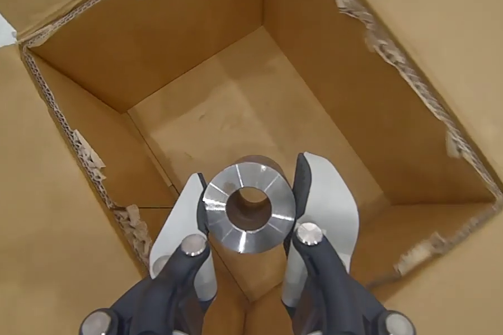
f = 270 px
Estimate the short metal sleeve at (x=223, y=198)'s real width, not how big it looks in the image.
(A) 3.8 cm
(B) 1.9 cm
A
Tell me the distance from the viewpoint to the short metal sleeve at (x=223, y=198).
(A) 6.2 cm
(B) 22.2 cm
(C) 11.7 cm
C
What's the camera's distance to the open cardboard box at (x=334, y=91)?
(A) 49.1 cm
(B) 30.8 cm
(C) 78.5 cm
B
